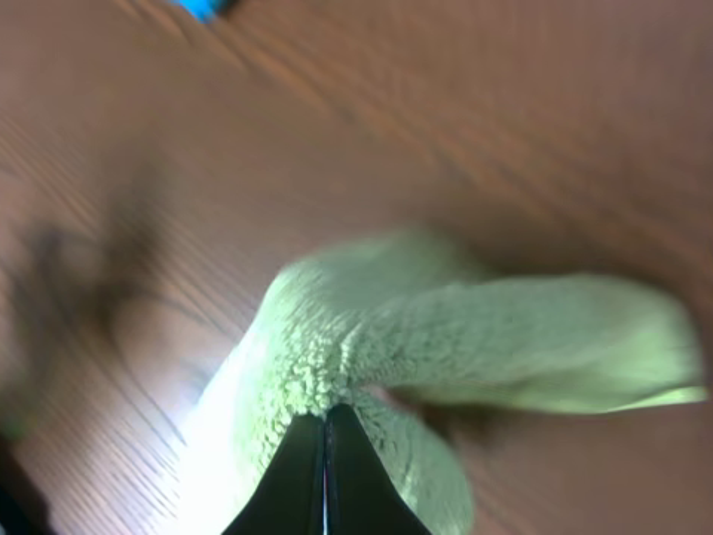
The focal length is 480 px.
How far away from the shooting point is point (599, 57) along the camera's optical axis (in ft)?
1.06

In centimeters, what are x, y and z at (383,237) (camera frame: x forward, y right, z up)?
(33.4, 1.8, 2.1)

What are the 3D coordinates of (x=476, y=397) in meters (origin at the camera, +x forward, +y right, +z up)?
(0.302, 0.073, -0.080)

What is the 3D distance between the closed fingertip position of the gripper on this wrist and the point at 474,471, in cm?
23.5

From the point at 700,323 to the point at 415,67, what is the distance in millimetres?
241

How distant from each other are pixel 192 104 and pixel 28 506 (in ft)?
1.14

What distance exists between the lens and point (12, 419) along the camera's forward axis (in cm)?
37.5

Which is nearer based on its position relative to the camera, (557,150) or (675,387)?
(675,387)

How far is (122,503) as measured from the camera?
343 millimetres

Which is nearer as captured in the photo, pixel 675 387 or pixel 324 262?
pixel 675 387

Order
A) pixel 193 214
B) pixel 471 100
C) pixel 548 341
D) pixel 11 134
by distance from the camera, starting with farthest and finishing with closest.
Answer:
pixel 11 134 → pixel 193 214 → pixel 471 100 → pixel 548 341

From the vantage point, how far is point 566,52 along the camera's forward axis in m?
0.33

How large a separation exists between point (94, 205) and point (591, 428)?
400 millimetres

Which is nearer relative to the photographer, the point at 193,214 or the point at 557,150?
the point at 557,150

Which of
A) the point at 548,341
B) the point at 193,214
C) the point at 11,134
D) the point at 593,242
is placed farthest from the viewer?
the point at 11,134

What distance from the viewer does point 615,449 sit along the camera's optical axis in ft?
0.94

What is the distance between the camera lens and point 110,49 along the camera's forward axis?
16.37 inches

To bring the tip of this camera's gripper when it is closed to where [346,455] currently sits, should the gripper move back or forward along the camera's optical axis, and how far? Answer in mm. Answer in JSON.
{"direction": "back", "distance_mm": 23}

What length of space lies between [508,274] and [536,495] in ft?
0.43

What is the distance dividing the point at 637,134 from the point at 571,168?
0.142 ft

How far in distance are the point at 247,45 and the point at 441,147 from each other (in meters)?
0.18

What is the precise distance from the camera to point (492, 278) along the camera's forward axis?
315 mm

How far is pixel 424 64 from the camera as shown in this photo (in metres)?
0.35

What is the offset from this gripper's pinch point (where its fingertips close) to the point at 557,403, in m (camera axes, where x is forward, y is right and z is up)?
(0.198, 0.125, -0.045)

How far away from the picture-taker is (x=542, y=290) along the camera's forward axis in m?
0.30

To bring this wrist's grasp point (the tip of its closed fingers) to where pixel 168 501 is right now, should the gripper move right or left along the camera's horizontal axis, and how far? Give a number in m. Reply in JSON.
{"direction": "left", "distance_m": 0.127}

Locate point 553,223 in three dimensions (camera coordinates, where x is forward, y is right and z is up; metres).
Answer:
(0.312, 0.123, 0.028)
